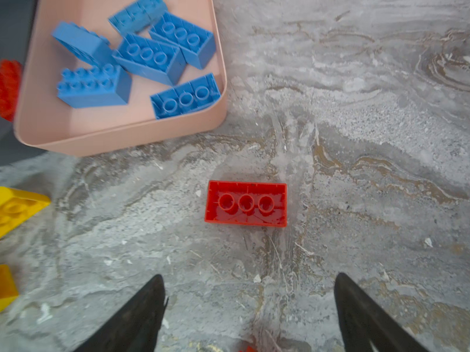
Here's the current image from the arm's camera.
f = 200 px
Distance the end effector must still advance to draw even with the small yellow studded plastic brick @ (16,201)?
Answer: approx. 8.1 centimeters
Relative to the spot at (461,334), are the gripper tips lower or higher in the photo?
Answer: higher
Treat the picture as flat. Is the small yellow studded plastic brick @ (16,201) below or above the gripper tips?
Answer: above
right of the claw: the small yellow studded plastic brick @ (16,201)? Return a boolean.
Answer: false
